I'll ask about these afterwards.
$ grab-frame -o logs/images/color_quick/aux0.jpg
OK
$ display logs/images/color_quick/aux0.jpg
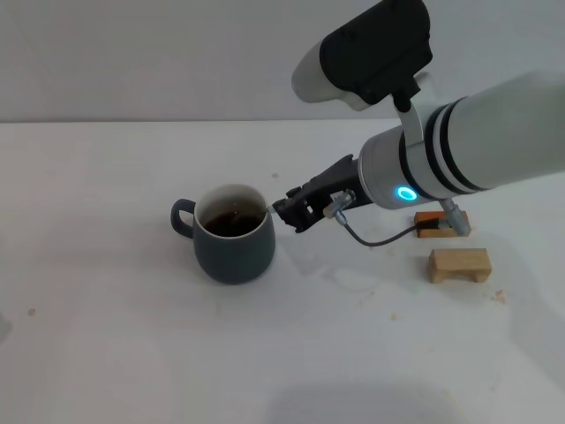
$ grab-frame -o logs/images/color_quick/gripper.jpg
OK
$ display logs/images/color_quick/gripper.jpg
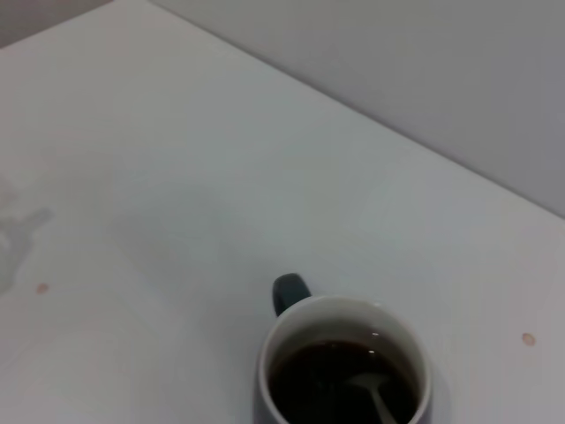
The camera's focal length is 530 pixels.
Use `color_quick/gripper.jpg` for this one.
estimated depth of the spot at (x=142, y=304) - 37.1 cm.
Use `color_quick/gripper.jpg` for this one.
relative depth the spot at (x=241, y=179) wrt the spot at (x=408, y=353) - 17.1 cm.
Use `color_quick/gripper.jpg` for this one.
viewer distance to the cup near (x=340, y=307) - 29.2 cm.
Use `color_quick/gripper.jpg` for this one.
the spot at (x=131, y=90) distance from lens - 54.1 cm.
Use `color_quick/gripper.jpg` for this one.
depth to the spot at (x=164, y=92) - 53.9 cm.
